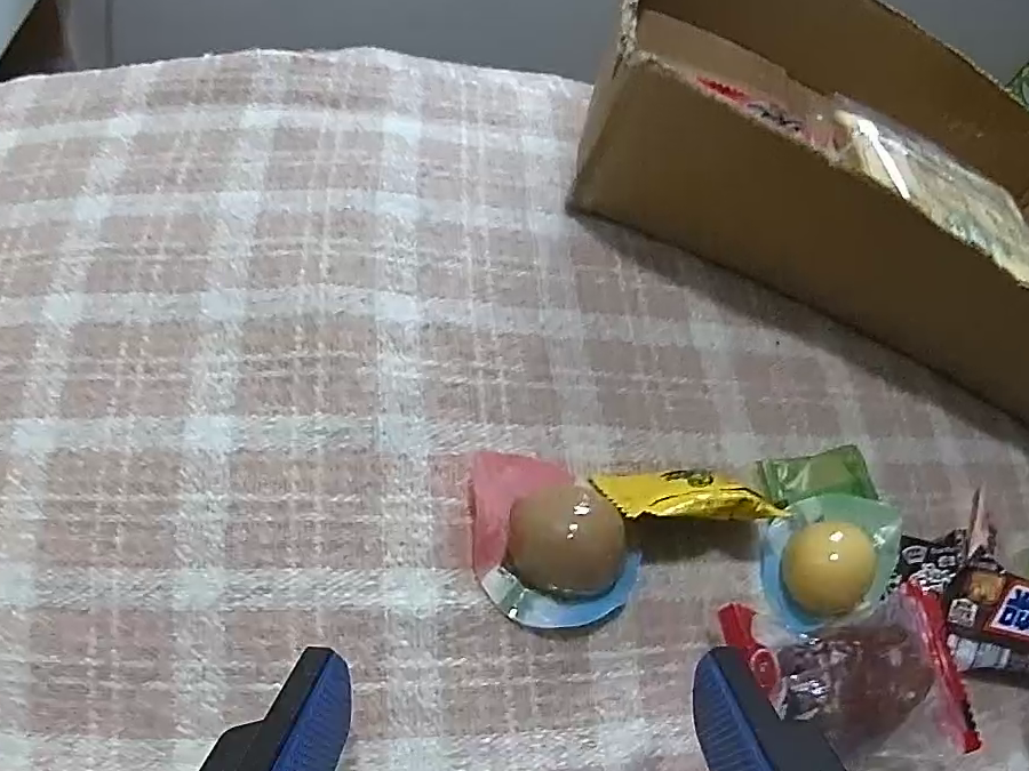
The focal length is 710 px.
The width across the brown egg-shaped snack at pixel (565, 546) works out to 27 mm.
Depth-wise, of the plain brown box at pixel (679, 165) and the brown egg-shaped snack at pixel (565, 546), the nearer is the brown egg-shaped snack.
